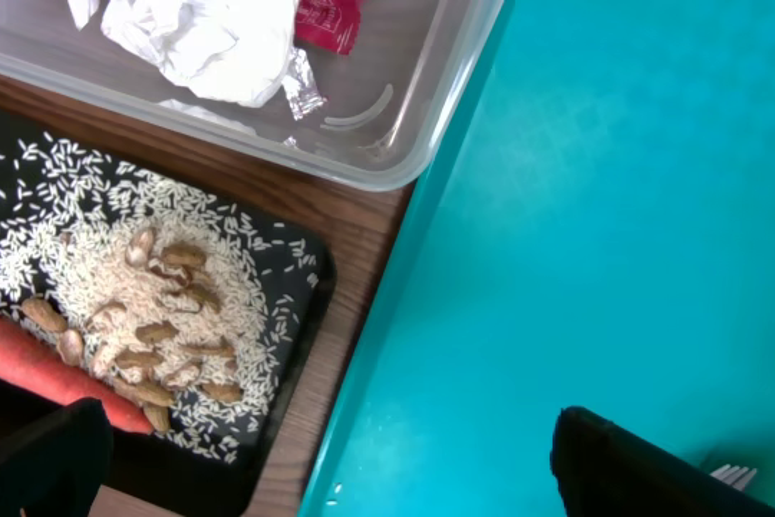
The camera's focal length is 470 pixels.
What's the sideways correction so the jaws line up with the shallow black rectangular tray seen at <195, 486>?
8.7 centimeters to the left.
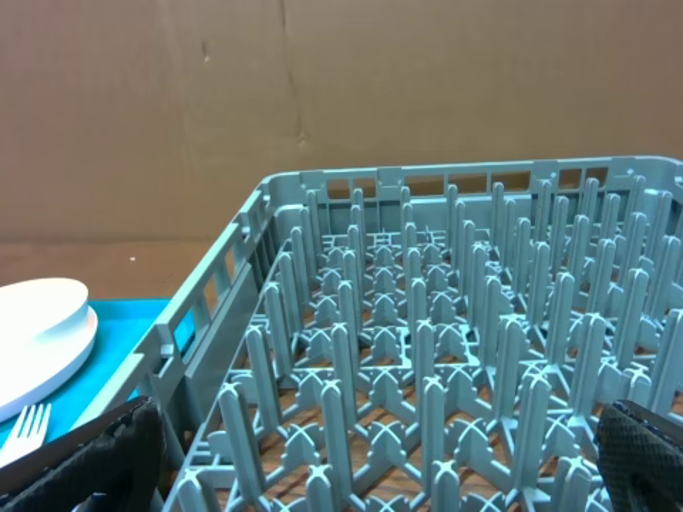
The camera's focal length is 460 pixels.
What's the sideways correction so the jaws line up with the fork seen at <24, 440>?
24.9 centimeters to the left.
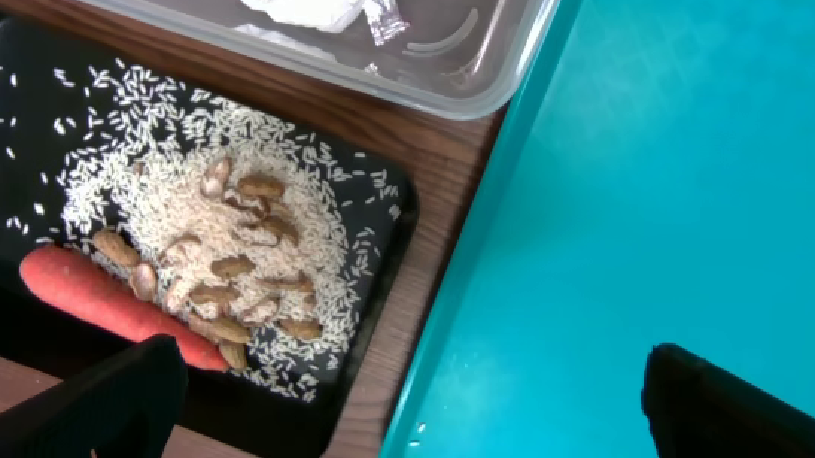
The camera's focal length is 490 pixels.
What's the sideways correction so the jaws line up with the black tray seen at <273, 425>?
8.7 centimeters to the left.
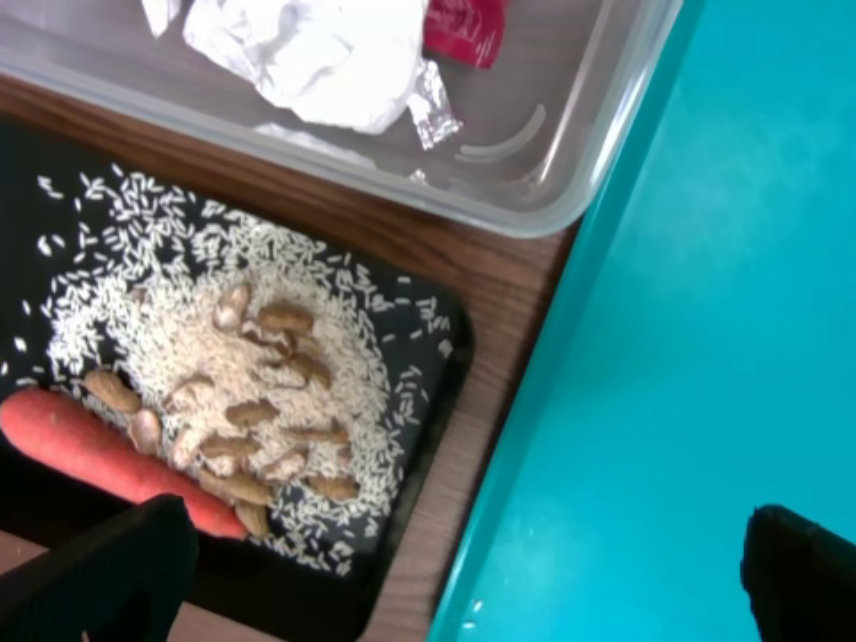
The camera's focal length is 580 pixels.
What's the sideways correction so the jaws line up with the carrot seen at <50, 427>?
20.4 centimeters to the left.
